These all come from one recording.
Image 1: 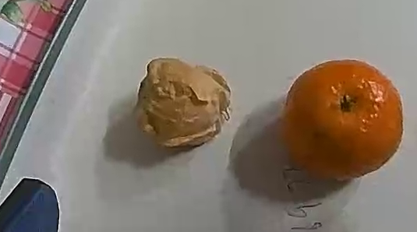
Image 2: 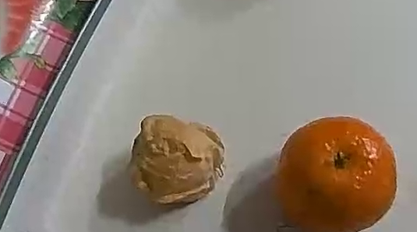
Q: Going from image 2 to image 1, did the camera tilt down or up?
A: down
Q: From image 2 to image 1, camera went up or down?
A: down
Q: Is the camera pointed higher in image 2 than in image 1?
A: yes
